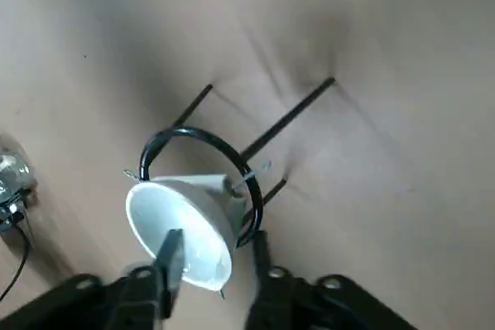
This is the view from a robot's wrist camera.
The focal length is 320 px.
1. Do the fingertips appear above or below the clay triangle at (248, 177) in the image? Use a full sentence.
In the image, the fingertips are below the clay triangle at (248, 177).
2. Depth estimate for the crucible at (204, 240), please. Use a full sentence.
The crucible at (204, 240) sits 166 millimeters from the camera.
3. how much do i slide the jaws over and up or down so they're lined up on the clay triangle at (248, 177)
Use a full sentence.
Getting the TCP in line with the clay triangle at (248, 177) takes 15 millimeters to the right and 30 millimeters up.
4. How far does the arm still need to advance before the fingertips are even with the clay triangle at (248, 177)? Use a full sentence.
The clay triangle at (248, 177) lies ahead of the gripper tips, along the gripper axis, by 14 millimeters.
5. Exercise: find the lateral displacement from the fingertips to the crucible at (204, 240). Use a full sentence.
To be in line with the crucible at (204, 240), the fingertips should slide 8 millimeters to the left.
